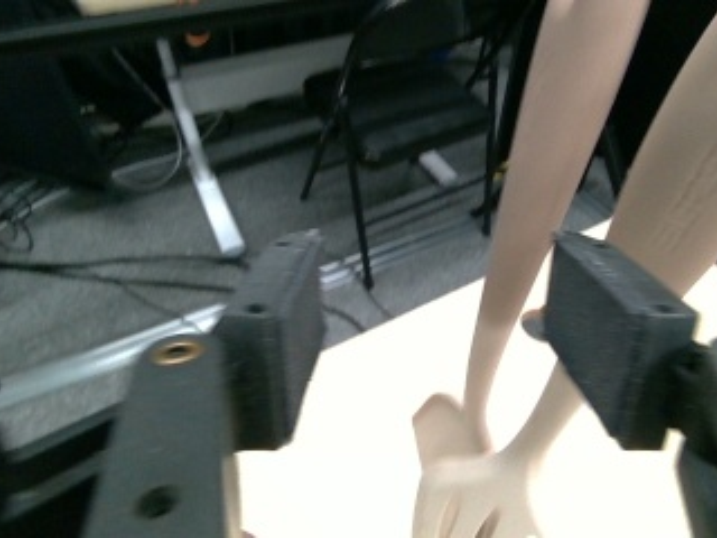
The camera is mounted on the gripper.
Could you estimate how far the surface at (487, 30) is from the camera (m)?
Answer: 1.120 metres
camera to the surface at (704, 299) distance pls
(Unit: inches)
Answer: 20.8 inches
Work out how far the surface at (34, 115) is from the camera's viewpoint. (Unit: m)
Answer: 1.365 metres
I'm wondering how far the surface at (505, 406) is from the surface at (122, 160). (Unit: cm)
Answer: 177.3 centimetres
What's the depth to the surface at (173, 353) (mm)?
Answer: 76 millimetres
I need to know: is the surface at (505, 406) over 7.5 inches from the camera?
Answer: yes
